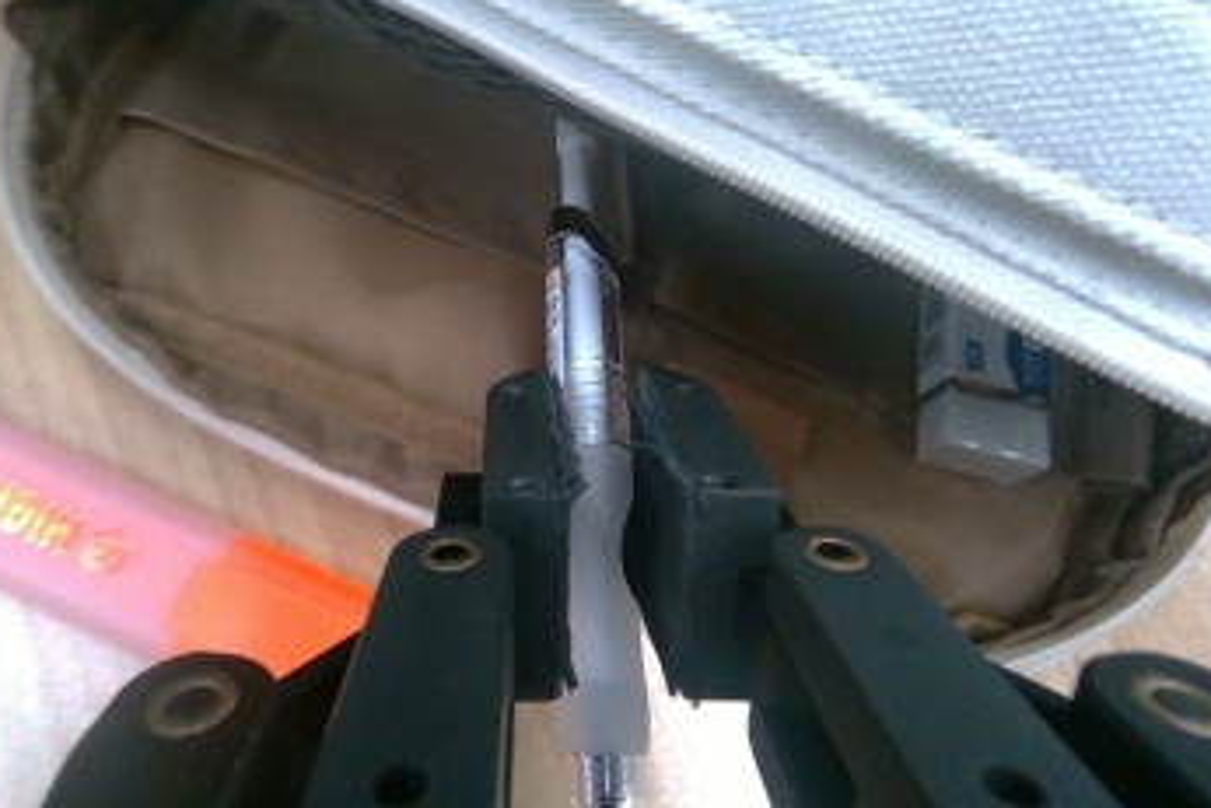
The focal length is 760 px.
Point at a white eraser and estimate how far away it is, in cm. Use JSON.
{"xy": [985, 390], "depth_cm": 12.5}
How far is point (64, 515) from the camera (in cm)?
13.1
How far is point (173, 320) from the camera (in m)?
0.137
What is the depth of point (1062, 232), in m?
0.068
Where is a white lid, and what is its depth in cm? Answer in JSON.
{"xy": [1009, 75], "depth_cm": 6.3}
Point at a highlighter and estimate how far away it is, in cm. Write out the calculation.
Position in the image: (50, 512)
Endpoints: (43, 603), (103, 469)
Size in pixels = √((103 - 43)² + (603 - 469)²) = 147 px
Physical size ≈ 2.4 cm
Depth = focal length × physical size / size in pixels = 760 × 2.4 / 147 = 12.4 cm
